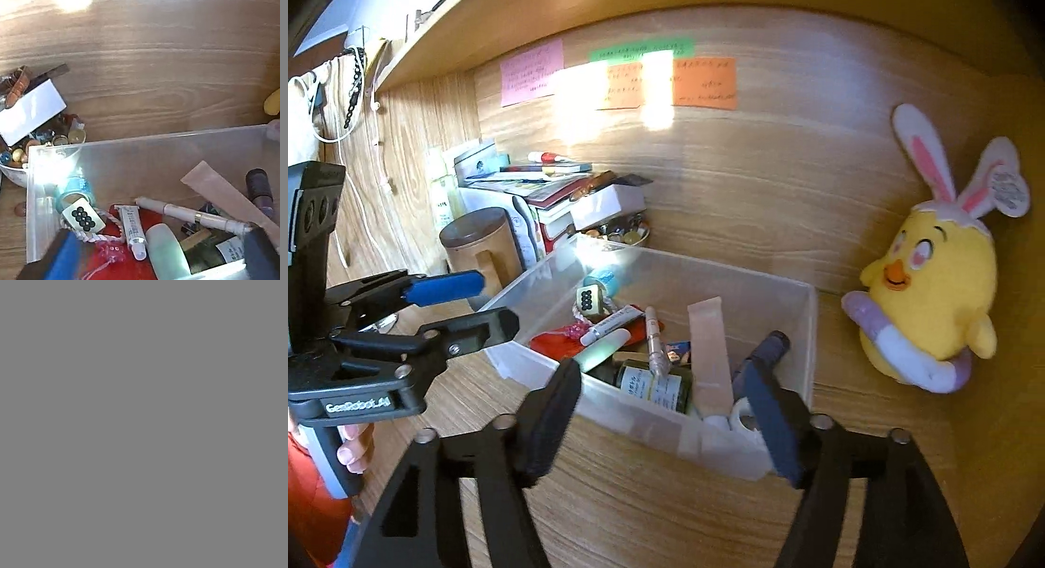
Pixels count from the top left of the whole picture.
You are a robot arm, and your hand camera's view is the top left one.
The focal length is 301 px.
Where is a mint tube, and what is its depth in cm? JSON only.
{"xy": [168, 250], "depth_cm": 21.8}
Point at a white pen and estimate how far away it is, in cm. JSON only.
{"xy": [191, 214], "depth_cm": 25.2}
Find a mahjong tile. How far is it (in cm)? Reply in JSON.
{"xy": [82, 215], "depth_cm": 25.2}
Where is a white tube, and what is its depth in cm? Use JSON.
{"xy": [131, 231], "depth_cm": 23.8}
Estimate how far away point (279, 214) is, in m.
0.312
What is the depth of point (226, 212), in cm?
27.3
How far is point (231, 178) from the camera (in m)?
0.347
